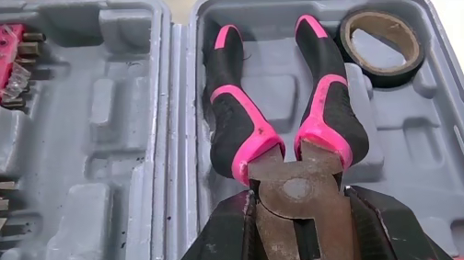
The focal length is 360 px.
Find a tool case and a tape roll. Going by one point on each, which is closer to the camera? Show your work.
Tool case: at (104, 152), depth ≈ 14.6 cm
Tape roll: at (380, 24), depth ≈ 17.9 cm
Compare the depths: 14.6 < 17.9
Closer to the camera: tool case
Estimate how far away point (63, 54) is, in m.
0.171
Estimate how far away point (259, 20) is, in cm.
17.8
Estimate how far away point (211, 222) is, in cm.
7.6
